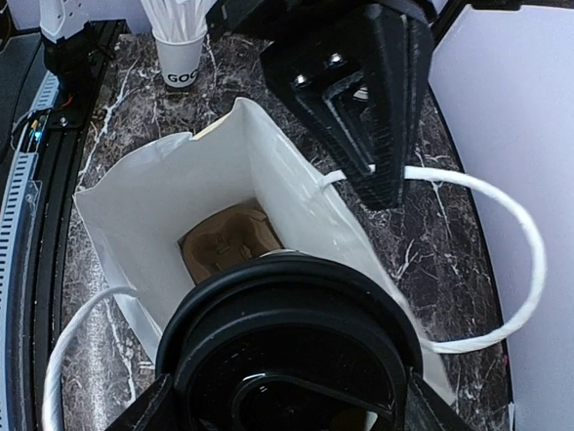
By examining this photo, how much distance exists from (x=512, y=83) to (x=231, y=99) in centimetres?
53.1

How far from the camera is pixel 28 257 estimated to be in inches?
14.53

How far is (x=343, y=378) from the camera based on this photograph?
8.1cm

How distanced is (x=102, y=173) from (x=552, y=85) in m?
0.75

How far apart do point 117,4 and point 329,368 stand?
30.89 inches

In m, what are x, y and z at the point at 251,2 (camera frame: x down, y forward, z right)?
(-0.082, 0.110, -0.014)

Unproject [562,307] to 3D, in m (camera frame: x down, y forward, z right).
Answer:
(0.147, 0.403, 0.451)

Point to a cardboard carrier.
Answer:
(226, 244)

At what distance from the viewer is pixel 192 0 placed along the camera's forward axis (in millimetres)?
397

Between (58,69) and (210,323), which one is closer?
(210,323)

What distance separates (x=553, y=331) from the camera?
41.3 centimetres

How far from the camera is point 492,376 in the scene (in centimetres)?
46.2

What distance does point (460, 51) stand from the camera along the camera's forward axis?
631mm

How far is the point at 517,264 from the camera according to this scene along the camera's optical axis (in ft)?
1.66

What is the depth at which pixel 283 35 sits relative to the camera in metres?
0.13

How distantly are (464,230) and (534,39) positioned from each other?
0.39m

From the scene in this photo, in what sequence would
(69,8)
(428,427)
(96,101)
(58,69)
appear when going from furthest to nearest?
(96,101) → (58,69) → (69,8) → (428,427)

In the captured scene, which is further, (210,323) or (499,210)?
(499,210)
